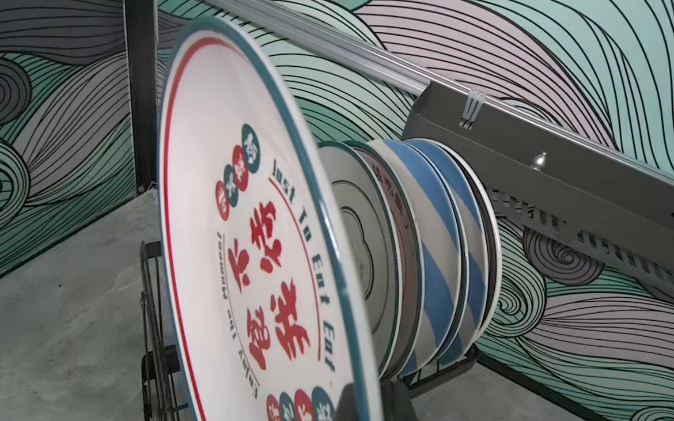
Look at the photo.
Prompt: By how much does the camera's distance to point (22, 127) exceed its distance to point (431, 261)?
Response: approx. 29.9 centimetres

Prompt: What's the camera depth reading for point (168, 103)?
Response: approx. 17.6 centimetres

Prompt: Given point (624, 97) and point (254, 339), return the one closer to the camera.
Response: point (254, 339)

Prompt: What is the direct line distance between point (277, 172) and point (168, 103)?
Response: approx. 7.8 centimetres

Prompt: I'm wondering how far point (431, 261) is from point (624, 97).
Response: approx. 35.2 centimetres

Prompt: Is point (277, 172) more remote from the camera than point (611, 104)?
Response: no

